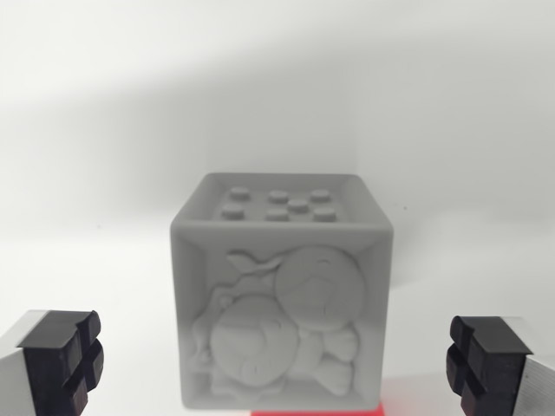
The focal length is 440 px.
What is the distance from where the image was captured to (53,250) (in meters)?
0.165

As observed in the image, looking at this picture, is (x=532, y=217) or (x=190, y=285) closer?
(x=190, y=285)

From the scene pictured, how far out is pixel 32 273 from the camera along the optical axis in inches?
6.62

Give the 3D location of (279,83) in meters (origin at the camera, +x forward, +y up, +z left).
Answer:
(0.146, 0.042, 0.002)

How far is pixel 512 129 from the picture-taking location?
5.92 inches

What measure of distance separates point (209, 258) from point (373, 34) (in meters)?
0.089

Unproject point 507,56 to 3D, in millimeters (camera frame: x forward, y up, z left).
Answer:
(143, 49, -72)

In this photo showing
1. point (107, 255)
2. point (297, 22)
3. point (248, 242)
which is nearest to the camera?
point (248, 242)

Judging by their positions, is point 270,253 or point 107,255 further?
point 107,255

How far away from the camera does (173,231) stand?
0.105 metres

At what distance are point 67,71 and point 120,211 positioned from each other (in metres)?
0.050

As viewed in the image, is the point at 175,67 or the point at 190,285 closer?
the point at 190,285

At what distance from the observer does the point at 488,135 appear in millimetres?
151

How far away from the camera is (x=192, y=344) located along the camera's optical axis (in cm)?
11.5

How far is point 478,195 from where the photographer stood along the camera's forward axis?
0.157m

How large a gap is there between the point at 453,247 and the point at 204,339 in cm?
9.9

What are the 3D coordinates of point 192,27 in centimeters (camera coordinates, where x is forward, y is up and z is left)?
(14.1, 5.8, 3.0)

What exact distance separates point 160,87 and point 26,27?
0.045m

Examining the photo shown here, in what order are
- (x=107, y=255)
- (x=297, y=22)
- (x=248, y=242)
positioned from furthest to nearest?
1. (x=107, y=255)
2. (x=297, y=22)
3. (x=248, y=242)

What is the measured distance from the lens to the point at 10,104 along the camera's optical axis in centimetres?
14.9

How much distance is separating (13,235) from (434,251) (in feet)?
0.513

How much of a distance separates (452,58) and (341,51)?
3.6cm

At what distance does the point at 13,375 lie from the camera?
8.7cm
